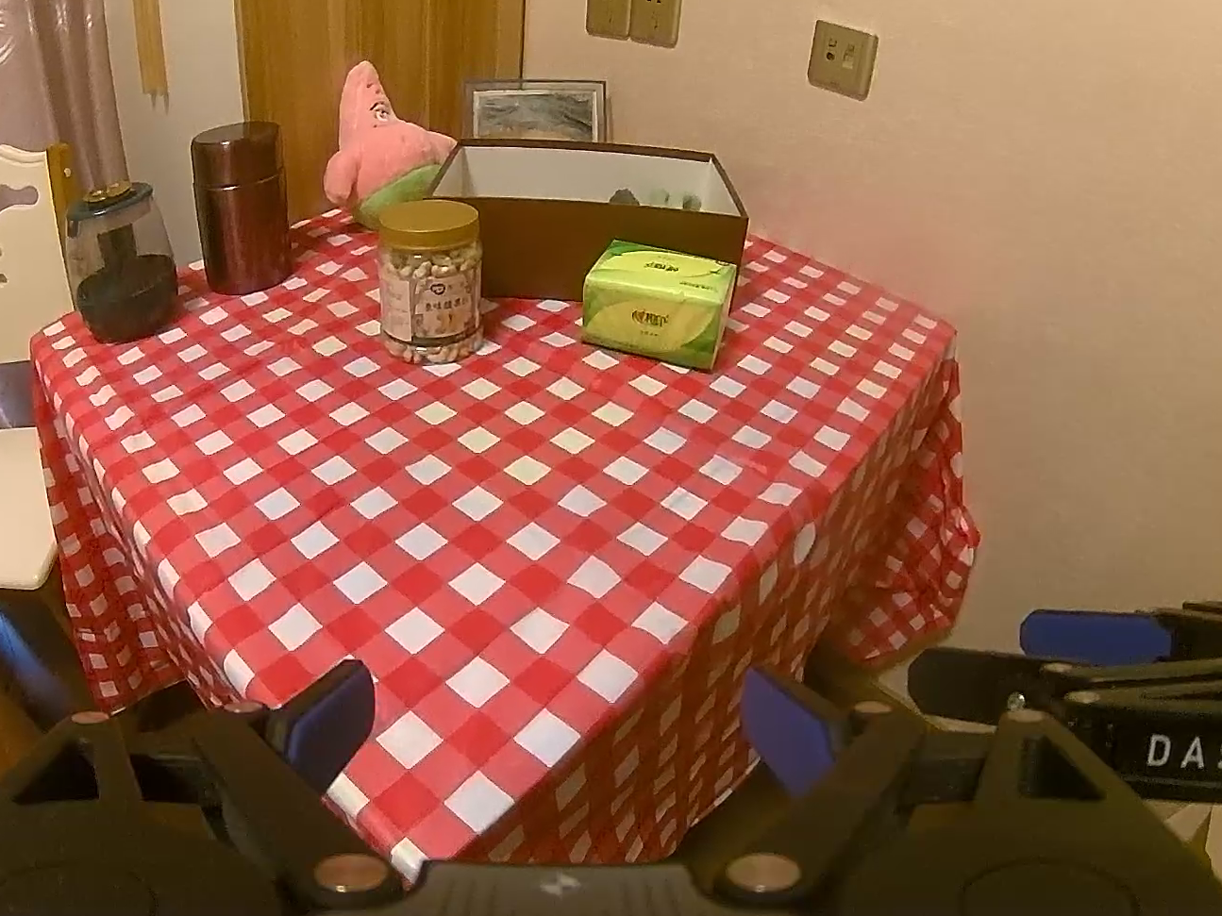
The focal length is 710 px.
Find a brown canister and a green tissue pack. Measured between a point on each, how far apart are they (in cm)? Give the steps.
Brown canister: pixel (241, 207), depth ≈ 69.3 cm
Green tissue pack: pixel (659, 306), depth ≈ 63.0 cm
Offset in the image plane ≈ 47.9 cm
Depth offset = 69.3 - 63.0 = 6.3 cm
Total distance = √(offset in the image plane² + depth offset²) = √(47.9² + 6.3²) = 48.3 cm
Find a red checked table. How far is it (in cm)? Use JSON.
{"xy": [484, 490], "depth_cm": 53.1}
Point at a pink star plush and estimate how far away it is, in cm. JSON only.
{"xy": [380, 141], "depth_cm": 81.7}
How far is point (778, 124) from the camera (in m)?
0.82
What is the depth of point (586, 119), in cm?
96.4
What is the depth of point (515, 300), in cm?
75.3
